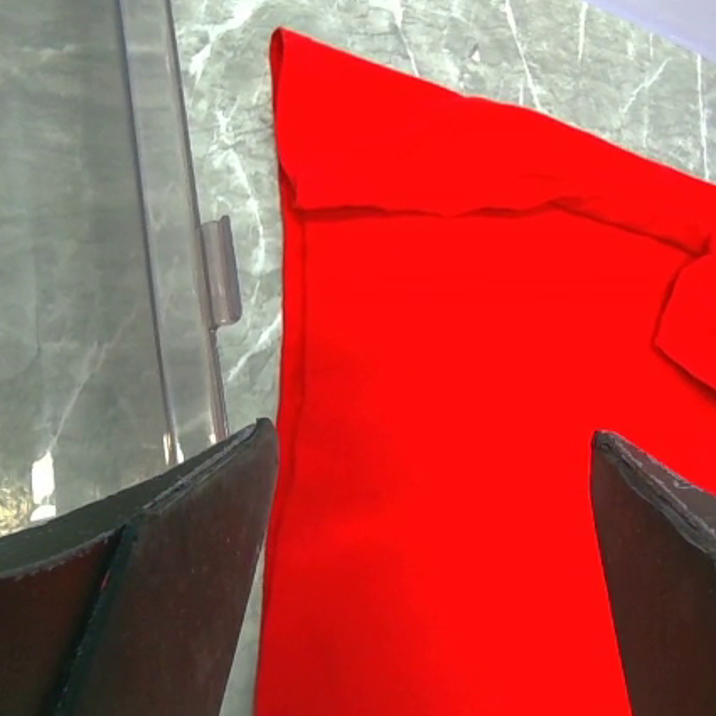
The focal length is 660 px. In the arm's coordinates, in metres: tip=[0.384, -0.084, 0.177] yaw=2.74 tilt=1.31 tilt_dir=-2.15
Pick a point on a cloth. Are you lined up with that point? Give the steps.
Cloth: pixel (511, 288)
Going straight down, the gripper lands at: (233, 523)
Error right in the image ≈ 0.142 m
Error up in the image ≈ 0.151 m
Image right, in the arm's axes = (cos(yaw), sin(yaw)) = (cos(2.74), sin(2.74)) = (-0.920, 0.391)
Image up, in the arm's axes = (-sin(yaw), cos(yaw)) = (-0.391, -0.920)
Move = error right * image right + error up * image up = 0.142 * (-0.920, 0.391) + 0.151 * (-0.391, -0.920) = (-0.190, -0.083) m
Goal = tip + move = (0.384, -0.084) + (-0.190, -0.083) = (0.194, -0.167) m
Length of the move = sqrt((-0.190)^2 + (-0.083)^2) = 0.207 m
Lined up (within 0.02 m)? 0.207 >= 0.02, so no
